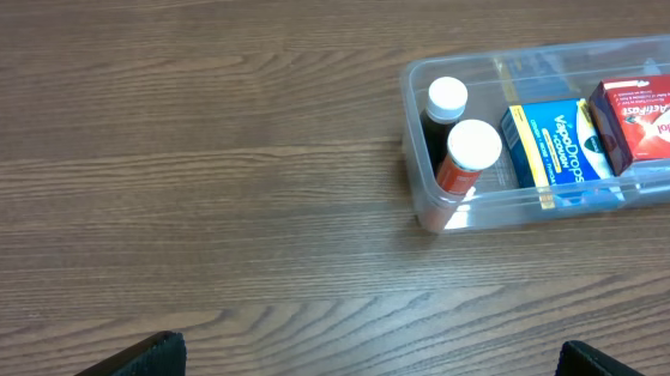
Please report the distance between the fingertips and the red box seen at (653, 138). Around 35.8 centimetres to the red box.
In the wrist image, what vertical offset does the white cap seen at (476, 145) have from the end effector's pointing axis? I'd say 0.4 centimetres up.
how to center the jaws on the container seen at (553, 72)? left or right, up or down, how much The offset is 16.8 centimetres to the right and 3.5 centimetres up.
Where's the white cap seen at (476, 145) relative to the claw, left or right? My answer: right.
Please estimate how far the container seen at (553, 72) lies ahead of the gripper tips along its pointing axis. 30.7 centimetres from the fingertips.
